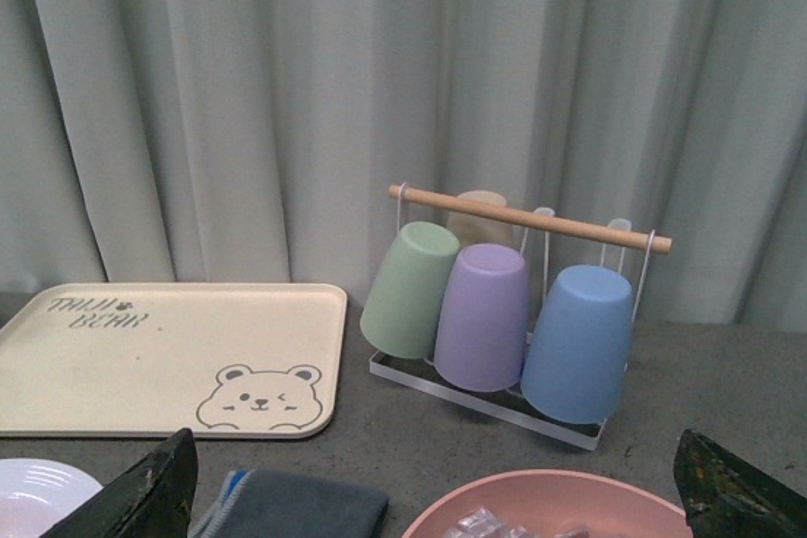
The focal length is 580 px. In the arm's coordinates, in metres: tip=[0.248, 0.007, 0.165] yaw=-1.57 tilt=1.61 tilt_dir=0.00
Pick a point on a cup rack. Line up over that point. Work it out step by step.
Cup rack: pixel (508, 405)
Spot straight below the gripper: below the image
Gap right in the image: about 0.103 m
Gap up in the image: about 0.351 m
Image right, in the arm's axes = (cos(yaw), sin(yaw)) = (cos(-1.57), sin(-1.57)) = (0.001, -1.000)
Image up, in the arm's axes = (-sin(yaw), cos(yaw)) = (1.000, 0.001)
Move = gap right * image right + gap up * image up = 0.103 * (0.001, -1.000) + 0.351 * (1.000, 0.001) = (0.351, -0.103) m
Target = tip + move = (0.248, 0.007) + (0.351, -0.103) = (0.599, -0.096) m
Distance to move = sqrt(0.351^2 + (-0.103)^2) = 0.366 m
Lined up before moving (within 0.02 m)? 0.366 >= 0.02, so no
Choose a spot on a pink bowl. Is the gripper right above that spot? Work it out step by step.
Pink bowl: pixel (553, 503)
Spot straight below the gripper: below the image
Gap right in the image: about 0.092 m
Gap up in the image: about 0.177 m
Image right, in the arm's axes = (cos(yaw), sin(yaw)) = (cos(-1.57), sin(-1.57)) = (0.001, -1.000)
Image up, in the arm's axes = (-sin(yaw), cos(yaw)) = (1.000, 0.001)
Move = gap right * image right + gap up * image up = 0.092 * (0.001, -1.000) + 0.177 * (1.000, 0.001) = (0.177, -0.092) m
Target = tip + move = (0.248, 0.007) + (0.177, -0.092) = (0.425, -0.085) m
Distance to move = sqrt(0.177^2 + (-0.092)^2) = 0.199 m
Lined up (within 0.02 m)? 0.199 >= 0.02, so no
